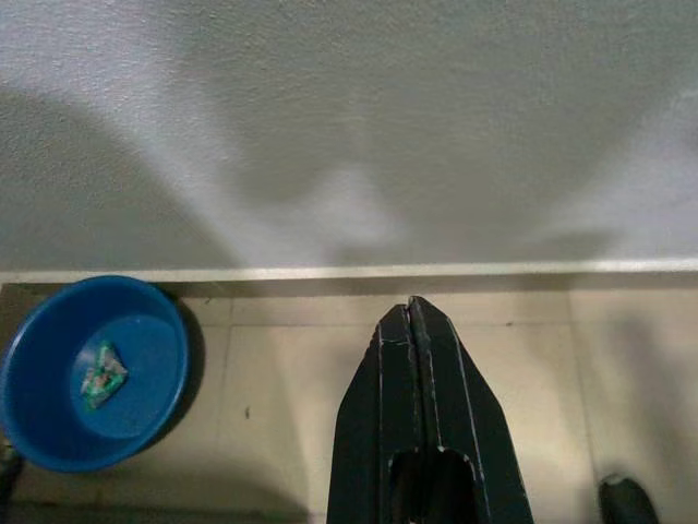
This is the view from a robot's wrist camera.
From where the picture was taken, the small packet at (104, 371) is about 74 centimeters away.
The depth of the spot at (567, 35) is 24 centimeters.
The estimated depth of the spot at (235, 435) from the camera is 71 centimeters.
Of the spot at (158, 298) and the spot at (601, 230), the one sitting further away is the spot at (158, 298).
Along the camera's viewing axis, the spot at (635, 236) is 49 centimeters out.
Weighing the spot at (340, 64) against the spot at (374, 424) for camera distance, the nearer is the spot at (374, 424).
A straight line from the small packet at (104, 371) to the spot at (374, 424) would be 80 centimeters long.
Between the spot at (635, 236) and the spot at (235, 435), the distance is 62 centimeters.
